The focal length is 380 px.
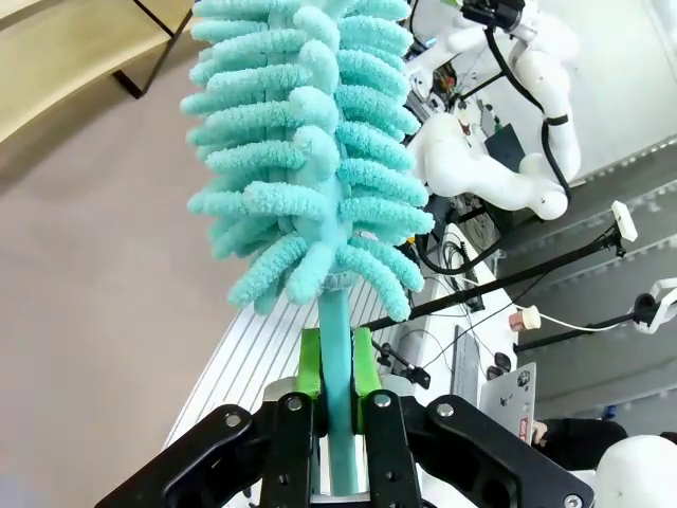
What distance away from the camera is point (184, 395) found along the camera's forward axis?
51.2cm

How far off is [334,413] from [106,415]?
1.509ft

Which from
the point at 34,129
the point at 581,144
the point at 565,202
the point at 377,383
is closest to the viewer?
the point at 377,383

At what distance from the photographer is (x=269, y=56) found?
9.4 centimetres

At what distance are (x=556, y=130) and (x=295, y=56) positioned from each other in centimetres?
86.8

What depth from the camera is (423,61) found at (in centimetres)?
181.1

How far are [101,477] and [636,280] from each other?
337.7 centimetres

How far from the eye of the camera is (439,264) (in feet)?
3.980

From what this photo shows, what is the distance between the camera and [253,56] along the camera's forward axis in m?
0.095

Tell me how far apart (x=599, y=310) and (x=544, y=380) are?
0.715m

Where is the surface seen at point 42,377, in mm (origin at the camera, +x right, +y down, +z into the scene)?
(-383, 152, 374)

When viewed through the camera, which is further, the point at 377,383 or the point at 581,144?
the point at 581,144

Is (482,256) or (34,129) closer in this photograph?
(34,129)

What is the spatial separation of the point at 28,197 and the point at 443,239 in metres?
1.183

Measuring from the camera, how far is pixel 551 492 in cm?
6.8

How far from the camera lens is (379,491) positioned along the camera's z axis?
0.248ft

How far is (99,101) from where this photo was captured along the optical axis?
0.540 m

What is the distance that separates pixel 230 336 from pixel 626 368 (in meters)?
2.729

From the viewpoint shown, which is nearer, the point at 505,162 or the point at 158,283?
the point at 158,283

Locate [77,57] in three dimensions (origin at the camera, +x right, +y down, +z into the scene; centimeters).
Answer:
(-34.3, -26.5, 37.1)

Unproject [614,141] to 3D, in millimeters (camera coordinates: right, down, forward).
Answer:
(2864, -1228, 3135)

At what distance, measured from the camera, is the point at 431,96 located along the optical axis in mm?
2012

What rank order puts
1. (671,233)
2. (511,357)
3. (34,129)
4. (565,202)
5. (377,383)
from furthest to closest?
(671,233) > (511,357) > (565,202) > (34,129) > (377,383)
